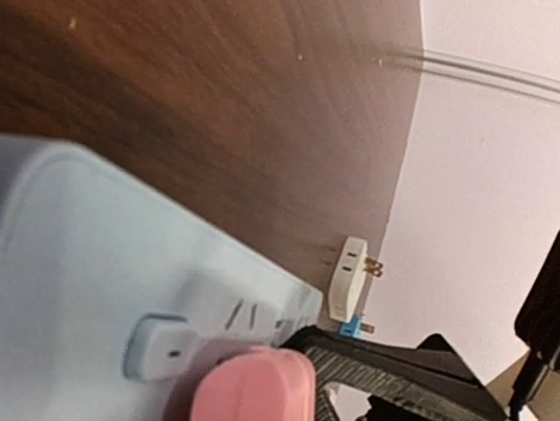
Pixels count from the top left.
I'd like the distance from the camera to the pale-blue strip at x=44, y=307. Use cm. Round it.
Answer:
4 cm.
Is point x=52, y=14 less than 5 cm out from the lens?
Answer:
No.
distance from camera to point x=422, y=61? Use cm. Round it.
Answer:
64 cm.
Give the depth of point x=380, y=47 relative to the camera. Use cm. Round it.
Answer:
33 cm.
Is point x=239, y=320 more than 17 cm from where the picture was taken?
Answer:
No.
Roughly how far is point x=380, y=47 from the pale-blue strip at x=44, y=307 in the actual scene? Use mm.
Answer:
333 mm.
